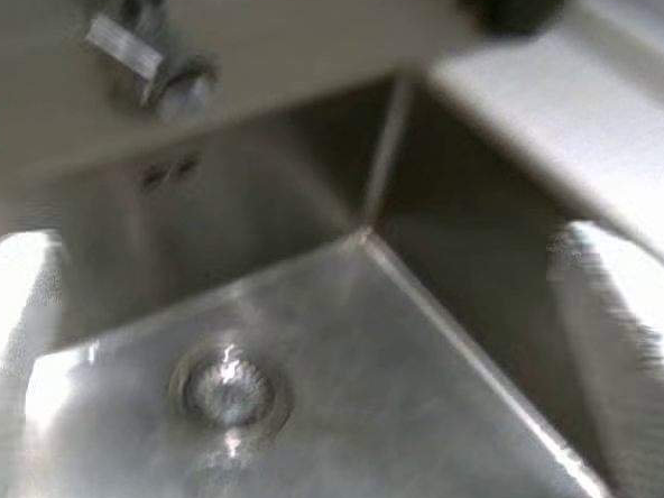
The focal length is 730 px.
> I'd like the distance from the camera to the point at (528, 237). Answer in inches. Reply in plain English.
The distance between the lens and the point at (528, 237) is 26 in.
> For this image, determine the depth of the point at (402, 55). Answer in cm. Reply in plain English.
In camera coordinates, the point at (402, 55) has a depth of 69 cm.
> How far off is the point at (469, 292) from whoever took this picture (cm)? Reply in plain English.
The point at (469, 292) is at a depth of 73 cm.
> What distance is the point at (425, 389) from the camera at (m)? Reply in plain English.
In this image, the depth of the point at (425, 389) is roughly 0.72 m.
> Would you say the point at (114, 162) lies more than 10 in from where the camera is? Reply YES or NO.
YES
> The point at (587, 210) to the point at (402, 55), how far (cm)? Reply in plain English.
The vector from the point at (587, 210) to the point at (402, 55) has a length of 22 cm.
